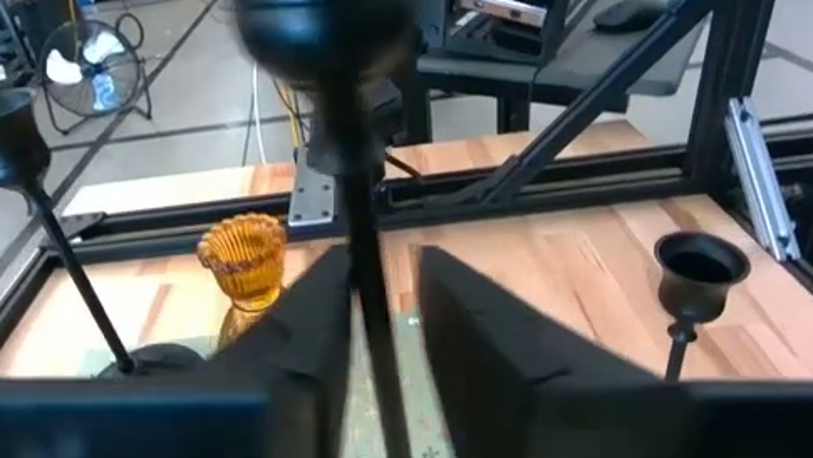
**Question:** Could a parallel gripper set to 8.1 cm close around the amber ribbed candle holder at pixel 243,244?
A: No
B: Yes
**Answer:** B

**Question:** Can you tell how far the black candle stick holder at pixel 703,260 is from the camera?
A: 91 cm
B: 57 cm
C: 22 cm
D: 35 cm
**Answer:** C

